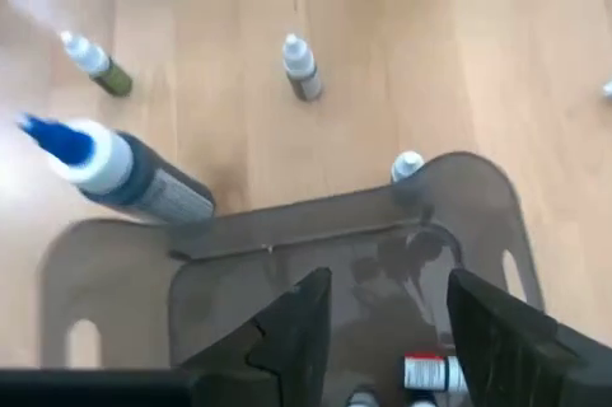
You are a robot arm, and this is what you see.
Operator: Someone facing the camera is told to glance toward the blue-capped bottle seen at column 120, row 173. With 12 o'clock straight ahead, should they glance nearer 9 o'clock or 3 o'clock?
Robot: 3 o'clock
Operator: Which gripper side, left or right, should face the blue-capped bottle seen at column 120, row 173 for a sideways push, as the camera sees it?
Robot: left
